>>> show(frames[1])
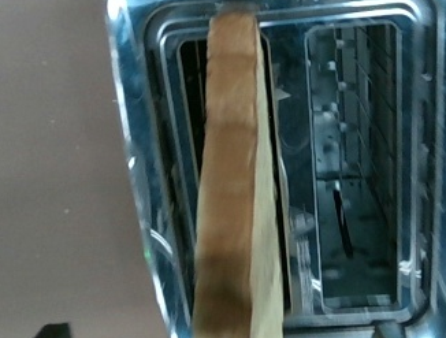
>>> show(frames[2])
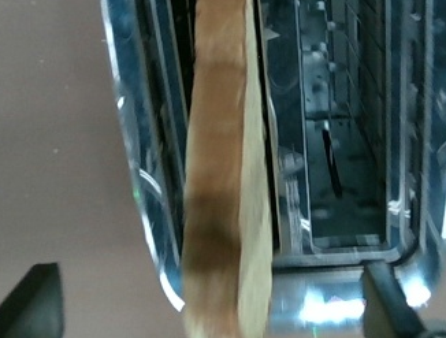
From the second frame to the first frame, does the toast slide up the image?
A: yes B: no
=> B: no
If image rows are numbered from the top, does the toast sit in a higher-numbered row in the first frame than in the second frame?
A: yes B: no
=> A: yes
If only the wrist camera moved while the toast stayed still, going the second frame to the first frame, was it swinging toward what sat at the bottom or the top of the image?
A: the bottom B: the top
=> B: the top
